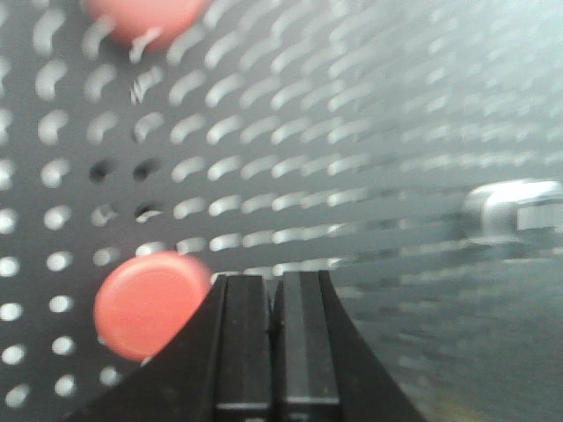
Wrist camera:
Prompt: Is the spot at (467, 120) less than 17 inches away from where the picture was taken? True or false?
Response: true

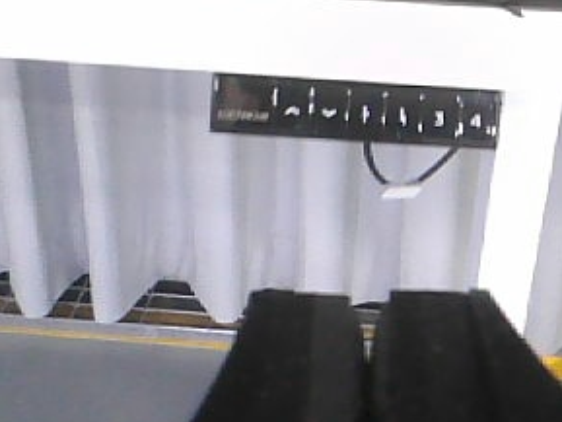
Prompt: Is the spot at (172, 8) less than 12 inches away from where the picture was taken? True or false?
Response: false

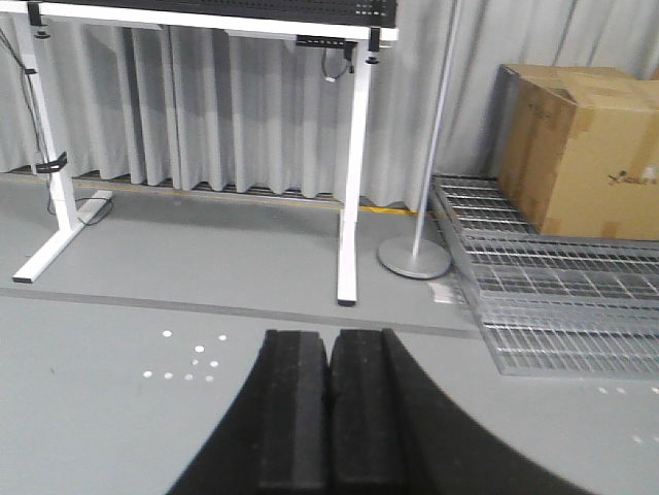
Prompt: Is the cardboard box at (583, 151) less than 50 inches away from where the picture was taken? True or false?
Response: false

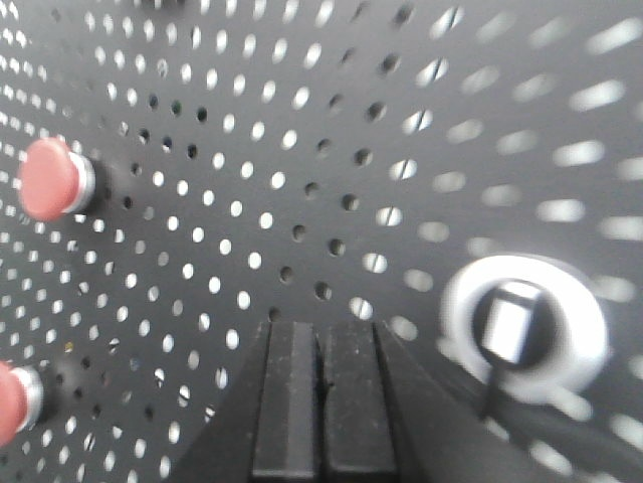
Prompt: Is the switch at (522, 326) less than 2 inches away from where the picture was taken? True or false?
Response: false

